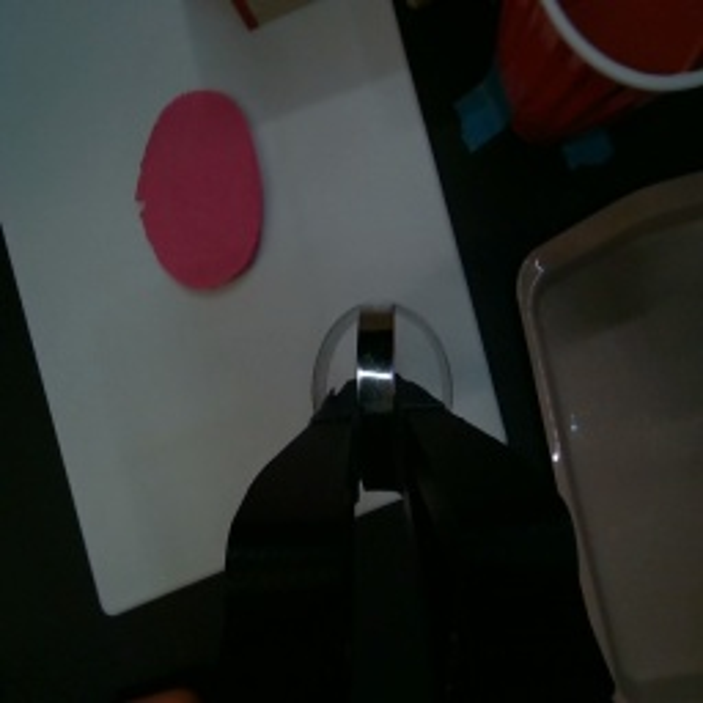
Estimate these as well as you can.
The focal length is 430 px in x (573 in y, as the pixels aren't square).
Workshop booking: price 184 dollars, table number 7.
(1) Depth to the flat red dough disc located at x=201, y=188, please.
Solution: 27 centimetres
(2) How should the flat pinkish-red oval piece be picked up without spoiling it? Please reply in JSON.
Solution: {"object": "flat pinkish-red oval piece", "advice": ["slide something thin and flat underneath it", "lift it slowly with support across its whole underside", "avoid pinching or pulling its edges"]}
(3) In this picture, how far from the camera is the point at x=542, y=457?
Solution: 25 centimetres
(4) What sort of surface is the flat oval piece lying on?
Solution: It is lying on a smooth white board set on a dark surface.
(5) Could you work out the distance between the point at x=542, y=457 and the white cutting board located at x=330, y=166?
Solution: 18 centimetres
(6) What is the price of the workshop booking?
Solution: The workshop booking costs 184 dollars.
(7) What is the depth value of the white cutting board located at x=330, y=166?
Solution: 26 centimetres
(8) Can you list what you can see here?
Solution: I can see a black gripper holding a shiny metal ring, a pinkish-red flat oval on a white board, a red container with a white rim, a pale tray and some bits of blue tape.
